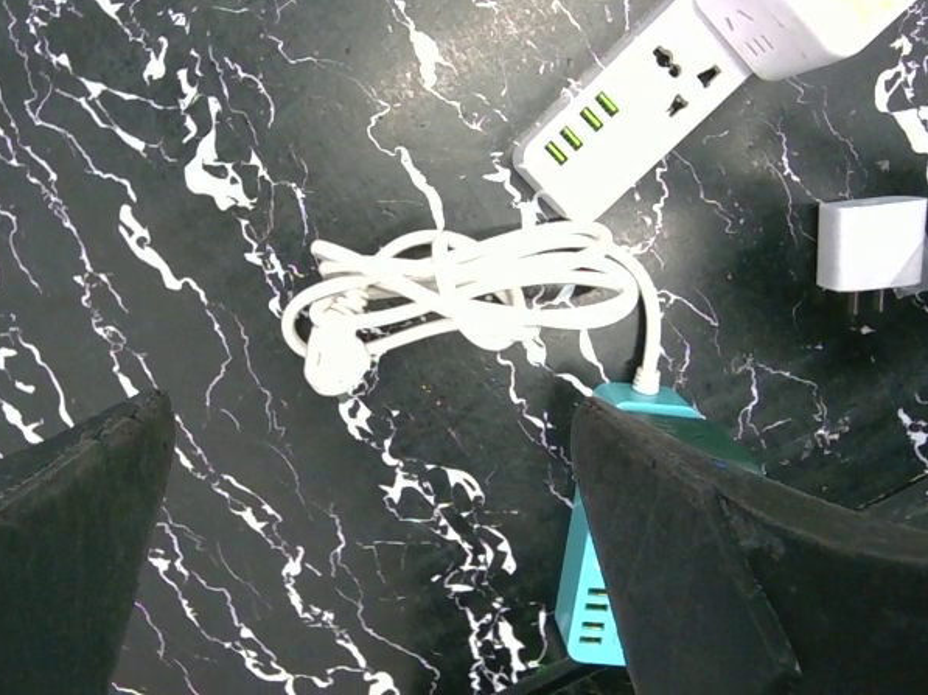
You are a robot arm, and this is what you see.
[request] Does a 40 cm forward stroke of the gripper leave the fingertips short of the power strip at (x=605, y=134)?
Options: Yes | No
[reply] No
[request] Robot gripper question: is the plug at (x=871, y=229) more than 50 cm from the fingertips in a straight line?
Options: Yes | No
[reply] No
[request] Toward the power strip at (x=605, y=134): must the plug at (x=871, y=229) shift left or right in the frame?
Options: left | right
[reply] left
